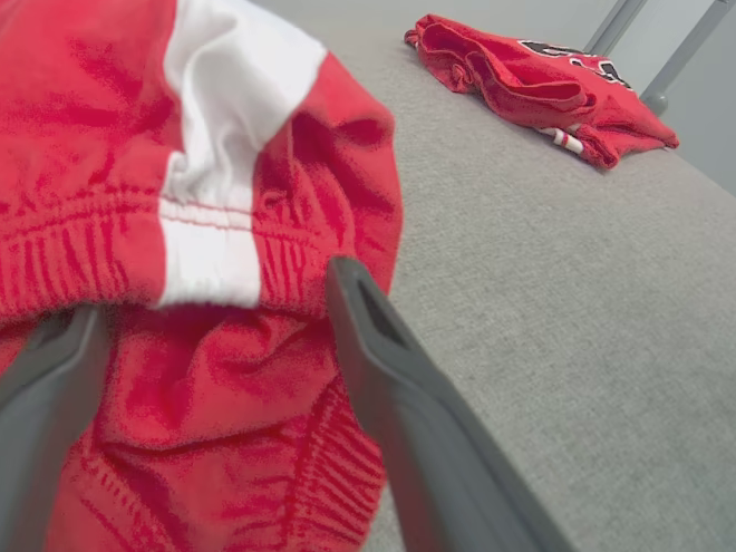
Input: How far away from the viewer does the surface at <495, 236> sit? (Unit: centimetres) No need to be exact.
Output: It's 29 cm away.
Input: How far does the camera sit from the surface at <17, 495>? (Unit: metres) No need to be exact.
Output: That's 0.06 m.
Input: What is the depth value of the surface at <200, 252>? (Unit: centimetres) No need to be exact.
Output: 9 cm or so.
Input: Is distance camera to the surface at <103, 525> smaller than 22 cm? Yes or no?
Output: yes
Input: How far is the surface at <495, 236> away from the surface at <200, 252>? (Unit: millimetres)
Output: It comes to 216 mm.
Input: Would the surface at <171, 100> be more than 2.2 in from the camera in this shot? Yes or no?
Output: yes
